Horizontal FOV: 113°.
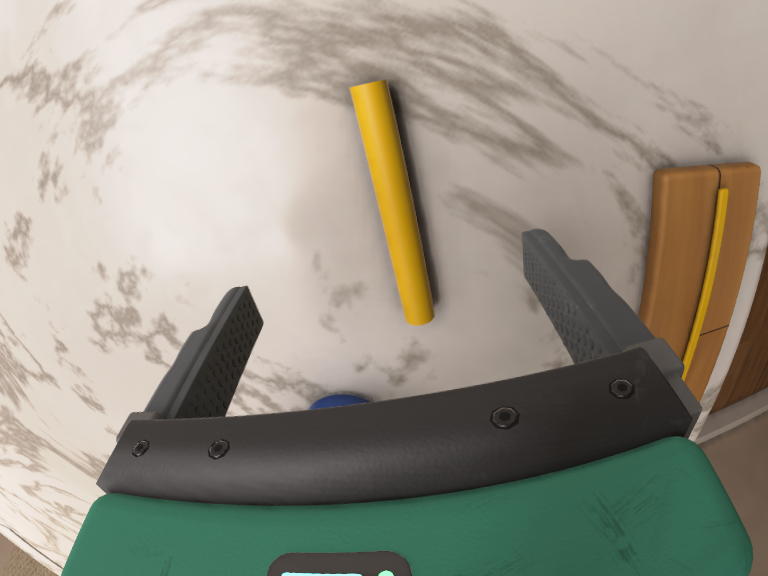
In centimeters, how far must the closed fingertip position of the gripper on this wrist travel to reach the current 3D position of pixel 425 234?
5.0

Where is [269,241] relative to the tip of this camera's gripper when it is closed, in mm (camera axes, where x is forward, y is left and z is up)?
(41, 59, 21)

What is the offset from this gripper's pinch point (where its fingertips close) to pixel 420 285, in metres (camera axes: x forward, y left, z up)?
(0.037, -0.018, -0.002)

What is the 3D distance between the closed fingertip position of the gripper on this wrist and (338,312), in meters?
0.070

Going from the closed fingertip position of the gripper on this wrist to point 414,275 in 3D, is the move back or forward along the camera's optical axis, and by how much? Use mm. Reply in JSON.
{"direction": "forward", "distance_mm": 33}

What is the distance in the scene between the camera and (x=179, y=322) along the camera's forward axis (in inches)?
8.66

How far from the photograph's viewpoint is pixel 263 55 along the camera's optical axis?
5.79 inches

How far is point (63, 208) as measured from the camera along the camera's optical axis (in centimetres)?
17.9

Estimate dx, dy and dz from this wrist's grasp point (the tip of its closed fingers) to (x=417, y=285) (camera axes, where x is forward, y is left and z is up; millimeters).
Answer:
(36, -16, -2)

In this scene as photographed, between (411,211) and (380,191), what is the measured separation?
0.017 meters

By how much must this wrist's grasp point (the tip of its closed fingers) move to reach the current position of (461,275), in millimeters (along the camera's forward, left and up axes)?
(51, -41, 3)

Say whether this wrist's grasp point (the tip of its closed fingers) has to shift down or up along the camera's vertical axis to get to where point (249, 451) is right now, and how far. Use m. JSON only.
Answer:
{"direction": "down", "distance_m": 0.032}

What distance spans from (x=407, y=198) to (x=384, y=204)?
11 millimetres

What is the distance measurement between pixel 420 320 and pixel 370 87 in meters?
0.115

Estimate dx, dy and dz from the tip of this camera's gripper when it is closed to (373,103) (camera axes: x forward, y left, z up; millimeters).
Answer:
(-7, 4, 72)

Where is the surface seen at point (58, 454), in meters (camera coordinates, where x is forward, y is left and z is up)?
(0.325, 0.396, -0.203)

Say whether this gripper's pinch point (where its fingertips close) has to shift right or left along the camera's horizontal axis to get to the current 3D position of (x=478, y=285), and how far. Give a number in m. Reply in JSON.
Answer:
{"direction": "right", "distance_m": 0.051}

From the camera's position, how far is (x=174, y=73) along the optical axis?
14.8 centimetres

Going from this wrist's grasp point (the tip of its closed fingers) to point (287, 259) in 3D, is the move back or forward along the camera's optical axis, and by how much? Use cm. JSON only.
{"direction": "forward", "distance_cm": 4.6}

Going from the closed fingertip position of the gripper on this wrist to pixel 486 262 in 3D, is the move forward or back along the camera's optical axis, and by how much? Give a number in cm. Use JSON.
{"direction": "forward", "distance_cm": 4.7}
